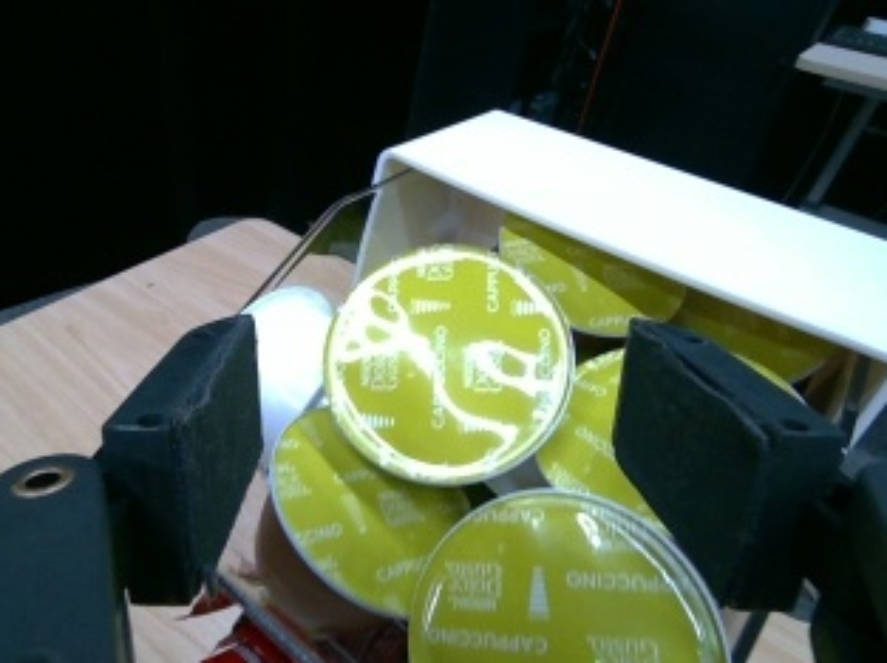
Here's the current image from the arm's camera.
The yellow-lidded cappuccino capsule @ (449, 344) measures 5.2 centimeters across.
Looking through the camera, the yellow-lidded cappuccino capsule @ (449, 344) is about 13.1 centimeters away.
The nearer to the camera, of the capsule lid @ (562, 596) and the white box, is the capsule lid.
